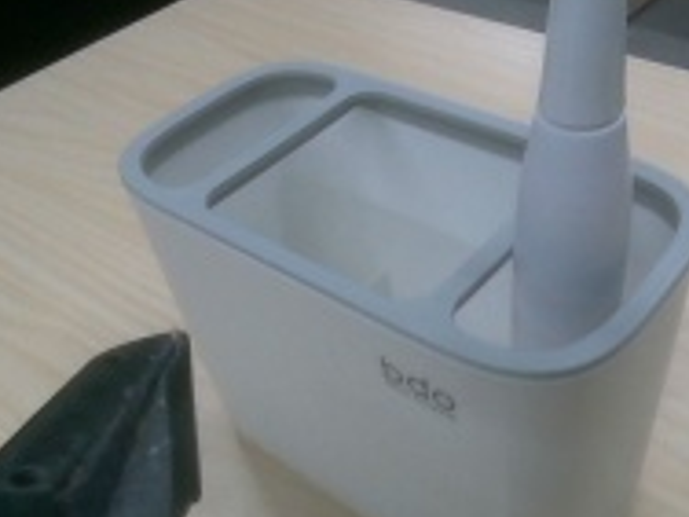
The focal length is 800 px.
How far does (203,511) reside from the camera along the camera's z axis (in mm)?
268

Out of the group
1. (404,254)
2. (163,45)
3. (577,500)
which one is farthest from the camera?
(163,45)

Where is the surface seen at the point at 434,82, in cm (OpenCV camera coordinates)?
(5.3, -10.1, 46.8)

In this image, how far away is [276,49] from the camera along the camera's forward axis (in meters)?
0.52

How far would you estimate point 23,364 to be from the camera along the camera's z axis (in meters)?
0.33

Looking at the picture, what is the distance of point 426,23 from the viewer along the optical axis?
0.52 m

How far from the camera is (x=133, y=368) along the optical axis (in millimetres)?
87

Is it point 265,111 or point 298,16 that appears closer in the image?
point 265,111

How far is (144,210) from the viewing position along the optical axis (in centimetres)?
21.5

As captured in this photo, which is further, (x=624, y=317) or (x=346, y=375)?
(x=346, y=375)

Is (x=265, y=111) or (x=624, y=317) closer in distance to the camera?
(x=624, y=317)

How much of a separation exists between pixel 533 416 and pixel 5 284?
0.29 metres

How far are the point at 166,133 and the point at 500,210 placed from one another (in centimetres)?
9.8

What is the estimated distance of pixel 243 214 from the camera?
0.726 ft

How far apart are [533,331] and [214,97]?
12.7 centimetres

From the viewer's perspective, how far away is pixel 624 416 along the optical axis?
176mm

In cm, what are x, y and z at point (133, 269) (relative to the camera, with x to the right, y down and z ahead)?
(-9.5, 0.6, 37.1)

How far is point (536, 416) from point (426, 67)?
355mm

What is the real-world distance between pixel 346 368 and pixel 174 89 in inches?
13.63

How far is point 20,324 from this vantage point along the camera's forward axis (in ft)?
1.16

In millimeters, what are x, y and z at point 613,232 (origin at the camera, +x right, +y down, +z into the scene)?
(53, -5, 154)

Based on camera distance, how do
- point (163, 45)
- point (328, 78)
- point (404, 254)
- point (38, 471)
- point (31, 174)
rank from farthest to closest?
point (163, 45) → point (31, 174) → point (404, 254) → point (328, 78) → point (38, 471)
